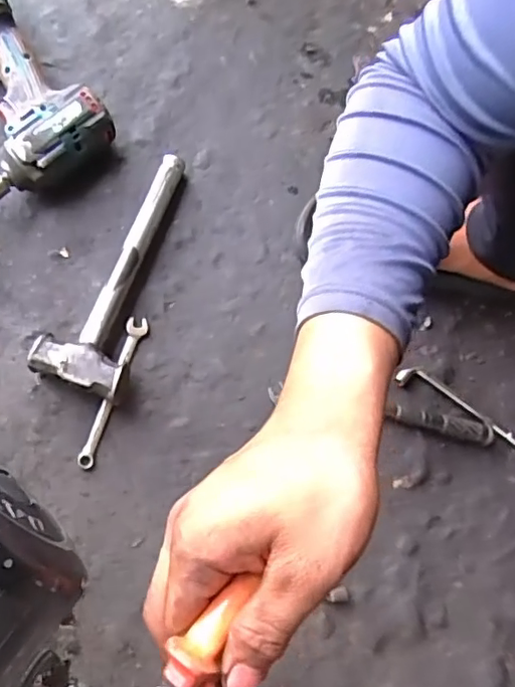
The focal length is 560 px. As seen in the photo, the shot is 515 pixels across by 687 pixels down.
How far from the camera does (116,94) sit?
615mm

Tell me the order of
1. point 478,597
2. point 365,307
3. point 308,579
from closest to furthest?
point 308,579 < point 365,307 < point 478,597

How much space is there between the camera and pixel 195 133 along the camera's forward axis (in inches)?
24.50

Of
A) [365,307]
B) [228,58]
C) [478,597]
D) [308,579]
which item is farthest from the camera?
[228,58]

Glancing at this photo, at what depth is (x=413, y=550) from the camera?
1.915 feet

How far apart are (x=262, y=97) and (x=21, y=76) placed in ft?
0.859

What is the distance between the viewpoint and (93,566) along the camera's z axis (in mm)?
516

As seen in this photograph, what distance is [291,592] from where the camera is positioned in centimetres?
22.4

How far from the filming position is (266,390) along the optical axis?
0.584 m

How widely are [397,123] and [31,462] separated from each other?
1.389ft

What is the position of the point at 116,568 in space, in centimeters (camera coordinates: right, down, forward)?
(-14.0, 21.8, 52.2)

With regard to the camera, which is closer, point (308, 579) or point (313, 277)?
point (308, 579)

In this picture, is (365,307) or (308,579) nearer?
(308,579)

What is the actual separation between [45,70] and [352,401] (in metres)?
0.546

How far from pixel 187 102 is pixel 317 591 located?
555 mm

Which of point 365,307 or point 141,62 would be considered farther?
point 141,62

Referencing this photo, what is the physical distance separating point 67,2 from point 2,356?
420 mm

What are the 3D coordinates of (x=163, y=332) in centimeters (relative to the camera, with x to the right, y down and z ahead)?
(-10.2, -1.1, 57.3)

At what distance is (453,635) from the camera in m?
0.577

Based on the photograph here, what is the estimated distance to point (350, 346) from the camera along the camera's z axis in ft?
0.895

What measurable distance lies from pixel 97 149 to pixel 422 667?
59.7 cm

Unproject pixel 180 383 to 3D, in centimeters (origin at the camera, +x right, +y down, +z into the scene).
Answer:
(-8.3, 4.2, 56.5)

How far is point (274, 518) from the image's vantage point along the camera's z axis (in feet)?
0.745
